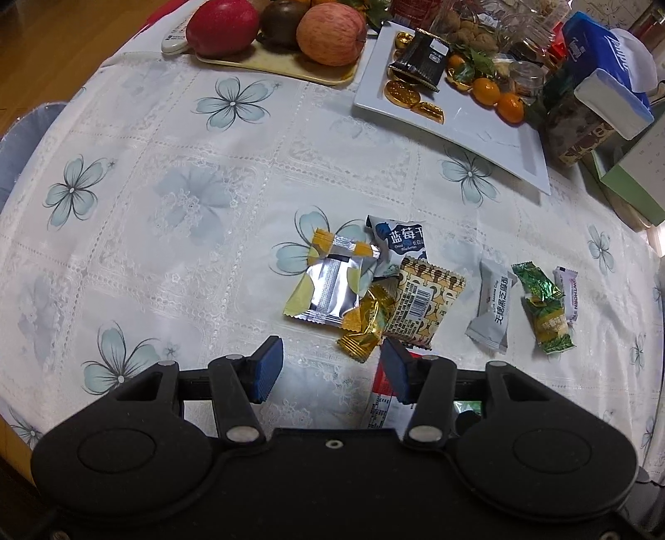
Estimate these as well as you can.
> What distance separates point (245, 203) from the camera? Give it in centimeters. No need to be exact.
Depth: 24 cm.
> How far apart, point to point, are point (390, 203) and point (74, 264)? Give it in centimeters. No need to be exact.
The distance is about 28 cm.
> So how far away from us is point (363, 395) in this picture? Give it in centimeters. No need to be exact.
I'd say 21 cm.
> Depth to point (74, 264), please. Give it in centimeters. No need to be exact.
19 cm.
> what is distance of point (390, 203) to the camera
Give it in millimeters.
I'd say 262 mm.
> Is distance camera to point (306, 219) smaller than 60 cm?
yes
